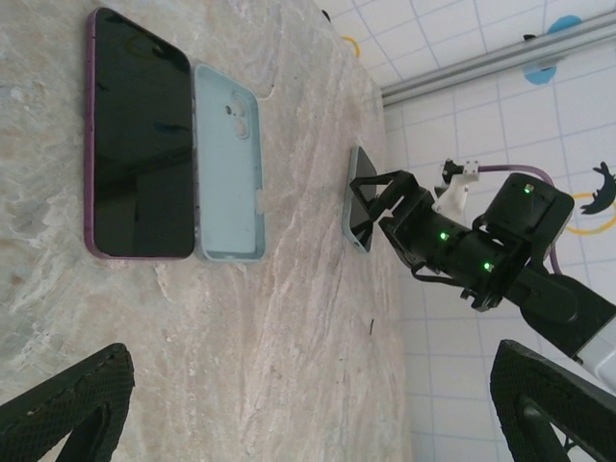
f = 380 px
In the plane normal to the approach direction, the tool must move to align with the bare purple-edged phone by 103 millimetres to the left and 21 millimetres up.
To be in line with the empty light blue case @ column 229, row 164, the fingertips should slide 65 millimetres to the left.
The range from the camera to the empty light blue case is 307 millimetres.
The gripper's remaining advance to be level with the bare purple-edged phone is 159 millimetres.
